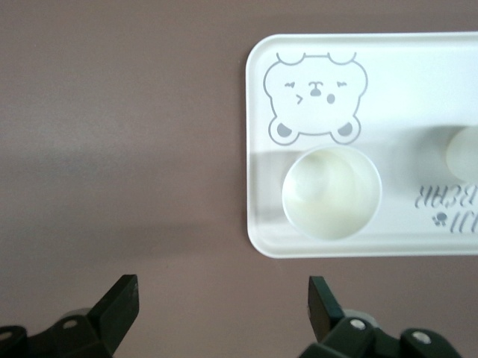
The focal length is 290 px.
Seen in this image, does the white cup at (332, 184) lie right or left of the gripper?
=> right
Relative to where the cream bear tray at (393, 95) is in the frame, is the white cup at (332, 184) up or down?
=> down
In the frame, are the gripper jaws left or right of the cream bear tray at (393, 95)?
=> left
